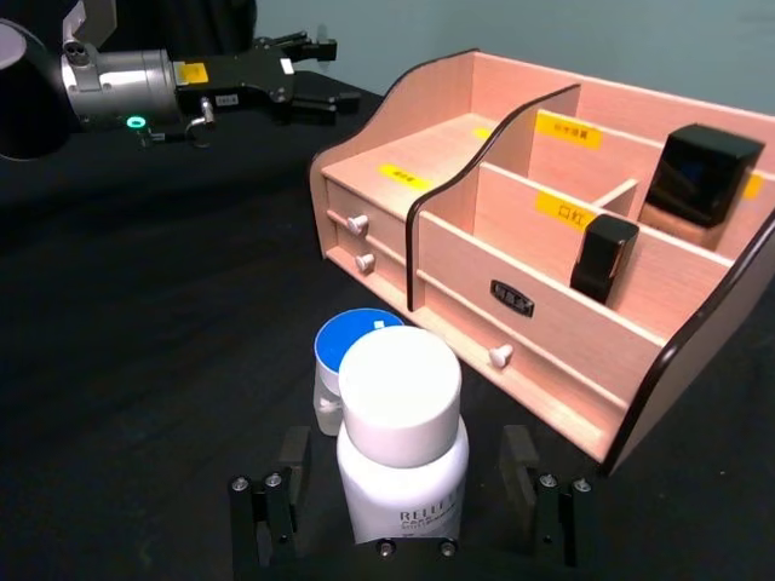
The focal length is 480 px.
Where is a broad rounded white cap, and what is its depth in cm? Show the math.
Position in the image: (400, 374)
Edge pixels: (400, 327), (400, 467)
Span in pixels = 467 - 327 = 140 px
Actual span ≈ 4.0 cm
Depth = focal length × actual span / span in pixels = 480 × 4.0 / 140 = 13.7 cm
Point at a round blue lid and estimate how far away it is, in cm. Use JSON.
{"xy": [343, 329], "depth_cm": 27.4}
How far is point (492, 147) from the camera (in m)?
0.321
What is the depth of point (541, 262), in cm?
31.3
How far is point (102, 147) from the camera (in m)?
0.632
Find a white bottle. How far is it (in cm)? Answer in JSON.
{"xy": [402, 447], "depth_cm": 13.0}
